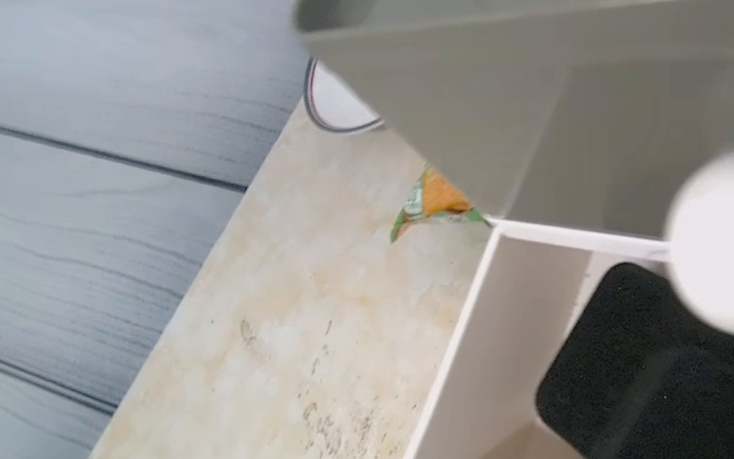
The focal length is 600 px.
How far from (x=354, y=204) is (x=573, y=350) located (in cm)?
32.0

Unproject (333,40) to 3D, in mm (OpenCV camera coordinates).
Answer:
(-5, -33, 123)

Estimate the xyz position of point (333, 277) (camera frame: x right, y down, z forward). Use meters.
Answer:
(-0.019, 0.034, 0.468)

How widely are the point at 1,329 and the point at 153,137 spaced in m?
0.197

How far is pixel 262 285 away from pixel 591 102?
1.486 ft

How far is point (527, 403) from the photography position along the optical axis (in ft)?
0.621

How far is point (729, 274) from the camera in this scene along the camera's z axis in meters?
0.079

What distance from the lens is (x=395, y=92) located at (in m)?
0.127

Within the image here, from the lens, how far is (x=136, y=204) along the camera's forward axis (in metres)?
0.646

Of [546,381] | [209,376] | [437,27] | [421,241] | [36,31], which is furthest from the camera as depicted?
[36,31]

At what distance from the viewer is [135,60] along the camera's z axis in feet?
2.070

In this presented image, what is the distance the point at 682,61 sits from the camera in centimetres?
7.6

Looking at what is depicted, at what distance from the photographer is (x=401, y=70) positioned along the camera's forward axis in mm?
118

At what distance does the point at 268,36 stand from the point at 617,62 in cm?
61.8

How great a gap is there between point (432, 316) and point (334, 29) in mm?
267

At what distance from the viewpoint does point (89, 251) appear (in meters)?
0.638

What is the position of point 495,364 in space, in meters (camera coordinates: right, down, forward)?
(0.040, 0.040, 0.183)

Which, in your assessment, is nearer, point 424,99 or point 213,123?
point 424,99

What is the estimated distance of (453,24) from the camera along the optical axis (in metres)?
0.098

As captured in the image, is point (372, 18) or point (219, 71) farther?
point (219, 71)

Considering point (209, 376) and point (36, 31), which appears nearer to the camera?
point (209, 376)

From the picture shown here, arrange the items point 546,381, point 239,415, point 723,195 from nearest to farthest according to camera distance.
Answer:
point 723,195 → point 546,381 → point 239,415

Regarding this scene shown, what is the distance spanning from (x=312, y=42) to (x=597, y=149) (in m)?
0.059
